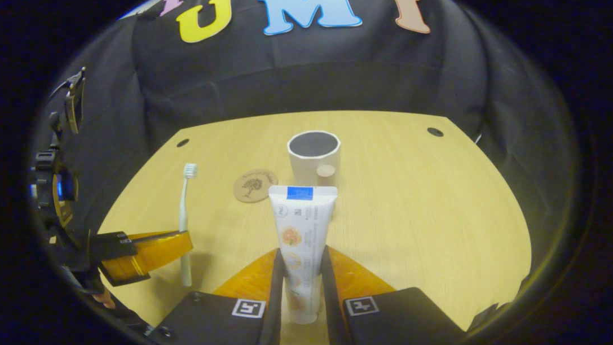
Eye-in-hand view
Operator: distance camera the point at x=414, y=61
Tell me briefly.
Robot: About 45.9 centimeters.
Operator: How much farther from the viewer is the point at x=346, y=212 than the point at x=391, y=296? Tell me briefly.
Robot: Just about 21.0 centimeters.
Operator: Quick one: the point at x=236, y=265 or the point at x=299, y=307, which is farther out from the camera? Answer in a sentence.
Robot: My answer is the point at x=236, y=265.
Operator: Depth reading at the point at x=290, y=234? Answer in a sentence.
Robot: That's 10.7 centimeters.
Operator: How far do you reckon the point at x=299, y=307 is from the point at x=414, y=61? Tell me briefly.
Robot: Best guess: 81.5 centimeters.
Operator: How far does the point at x=274, y=142 lie from the point of view of this shot? Tell me briefly.
Robot: Approximately 45.0 centimeters.
Operator: So how far is the point at x=290, y=234 from the point at x=391, y=296? Tell me briefly.
Robot: Roughly 7.3 centimeters in a straight line.
